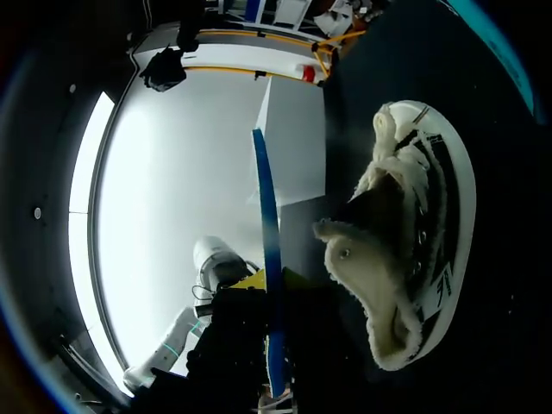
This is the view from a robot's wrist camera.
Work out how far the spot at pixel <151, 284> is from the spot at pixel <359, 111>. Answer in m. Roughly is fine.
1.87 m
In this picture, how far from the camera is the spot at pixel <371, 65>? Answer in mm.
210 mm
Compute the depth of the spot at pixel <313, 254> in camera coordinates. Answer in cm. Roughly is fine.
40 cm
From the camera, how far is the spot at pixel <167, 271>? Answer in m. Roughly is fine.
1.33 m
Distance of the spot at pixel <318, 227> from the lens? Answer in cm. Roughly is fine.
11 cm
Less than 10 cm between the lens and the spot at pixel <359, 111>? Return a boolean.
false
